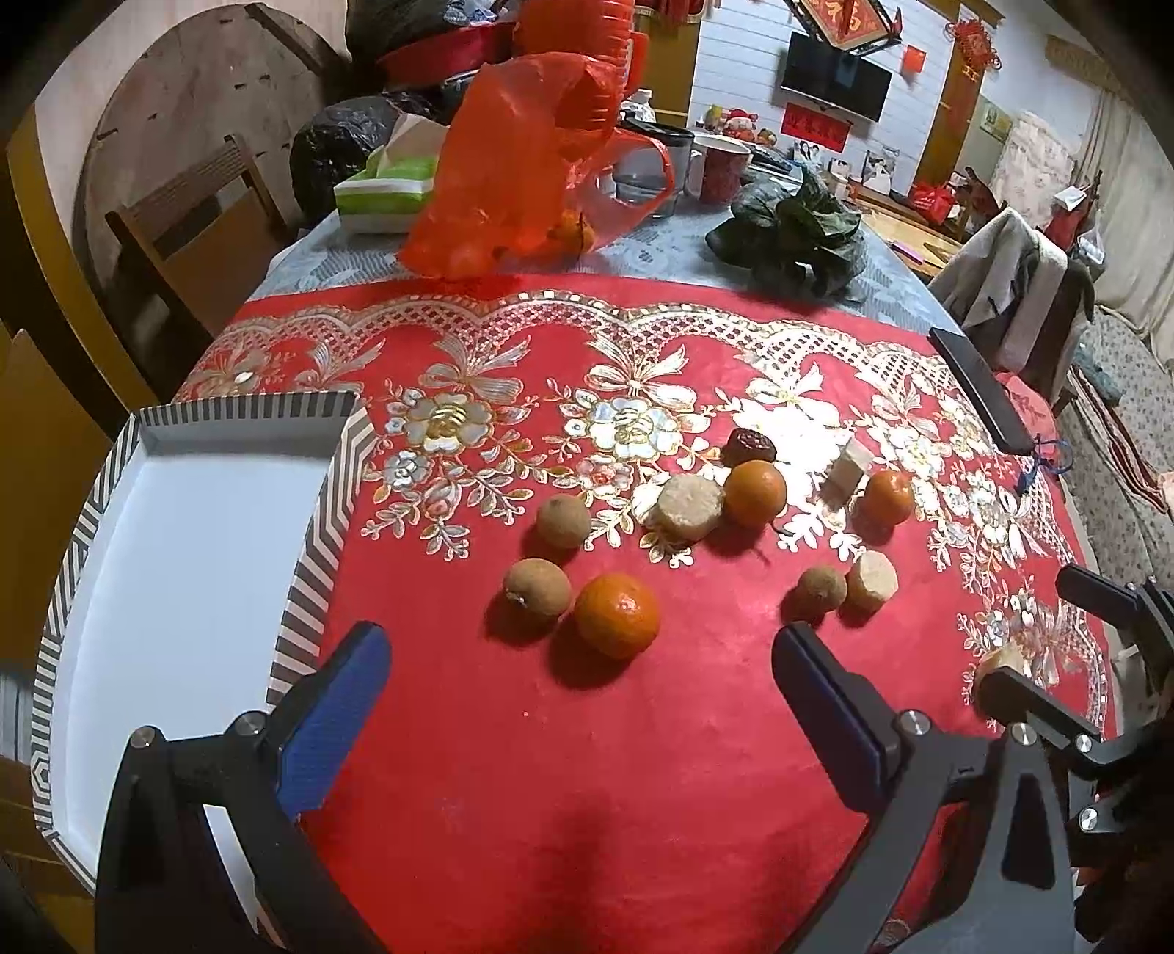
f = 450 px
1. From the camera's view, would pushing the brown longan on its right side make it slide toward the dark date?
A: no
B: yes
A: no
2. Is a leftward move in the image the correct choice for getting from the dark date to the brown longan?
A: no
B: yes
B: yes
